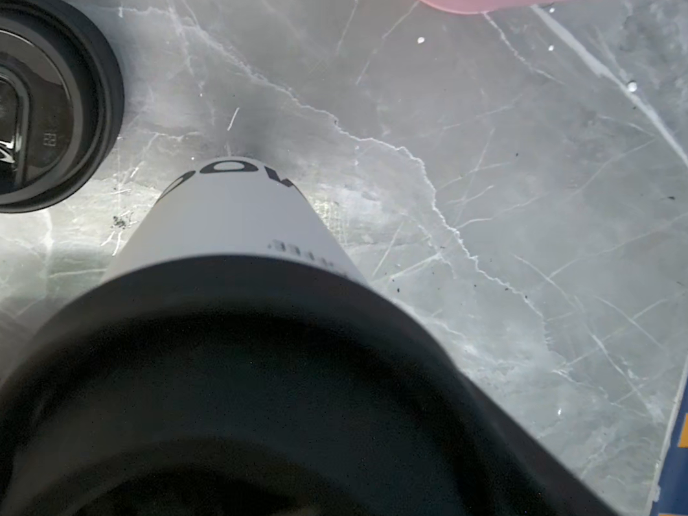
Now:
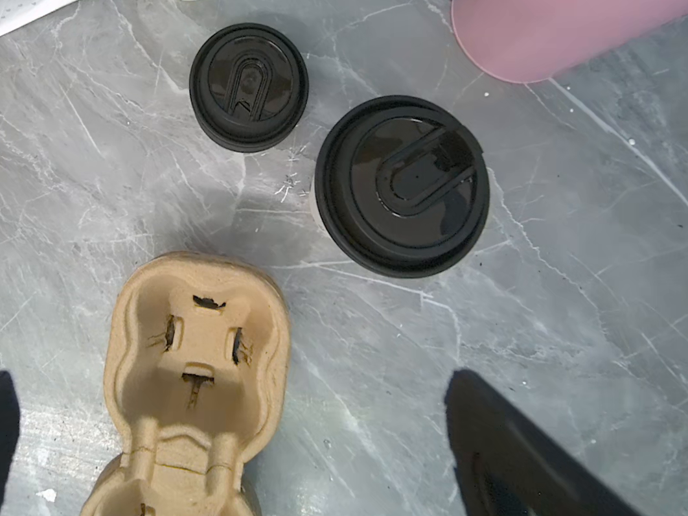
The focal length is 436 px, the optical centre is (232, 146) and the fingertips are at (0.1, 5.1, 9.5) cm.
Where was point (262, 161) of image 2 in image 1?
[73, 202]
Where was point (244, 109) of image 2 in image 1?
out of view
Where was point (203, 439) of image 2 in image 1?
out of view
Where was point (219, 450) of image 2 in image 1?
out of view
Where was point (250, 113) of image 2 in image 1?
[9, 168]
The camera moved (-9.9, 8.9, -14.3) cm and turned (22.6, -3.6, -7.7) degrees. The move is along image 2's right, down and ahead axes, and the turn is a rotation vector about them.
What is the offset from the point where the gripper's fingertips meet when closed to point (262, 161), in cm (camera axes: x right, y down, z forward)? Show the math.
Match in image 1: (73, 202)
Lens distortion: small
Corrected for the turn = (73, 202) rotated by (-22.6, 3.6, 7.7) degrees = (66, 368)
Parallax in y = 368 − 161 = 207 px
Pixels from centre = 368 − 146 = 222 px
Depth = (focal length × move down − pixels from centre × move ahead) / parallax = (436 × 8.9 − 222 × (-14.3)) / 207 = (3880.4 − (-3174.6)) / 207 = 7055 / 207 = 34.1 cm
Right of the camera ≈ 2.4 cm
Down from the camera ≈ 1.0 cm
Offset = (right, down, depth) − fingertips = (2.4, 1.0, 34.1) − (0.1, 5.1, 9.5) = (2.3, -4.1, 24.6) cm
Is that point where the fingertips would close? no
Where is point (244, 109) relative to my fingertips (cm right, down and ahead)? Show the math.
Match in image 1: out of view, so can't triangulate
Estimated depth ≈ 31.4 cm
Right of the camera ≈ 0.9 cm
Down from the camera ≈ -2.5 cm
Offset = (right, down, depth) − fingertips = (0.9, -2.5, 31.4) − (0.1, 5.1, 9.5) = (0.8, -7.6, 21.9) cm
Is that point where the fingertips would close? no
